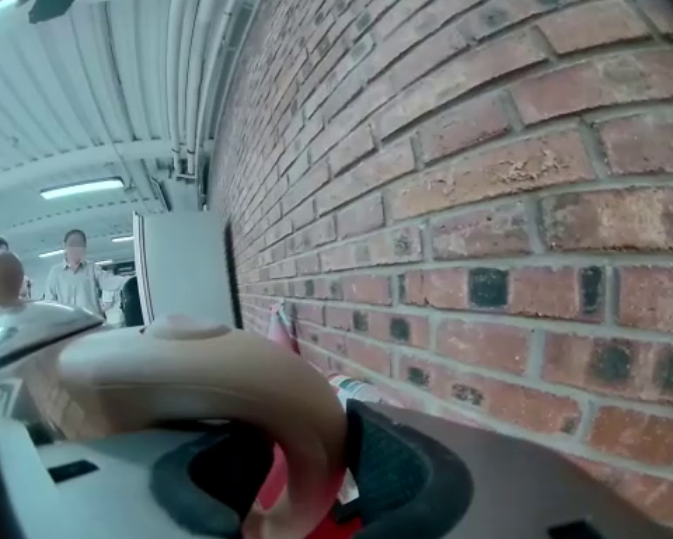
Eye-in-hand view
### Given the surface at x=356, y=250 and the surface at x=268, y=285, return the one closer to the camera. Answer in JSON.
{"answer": "surface at x=356, y=250"}

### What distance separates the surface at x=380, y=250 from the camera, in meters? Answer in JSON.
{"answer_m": 0.318}

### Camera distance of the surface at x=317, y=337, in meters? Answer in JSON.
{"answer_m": 0.489}

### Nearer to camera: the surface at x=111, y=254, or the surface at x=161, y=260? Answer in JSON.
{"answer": "surface at x=161, y=260"}

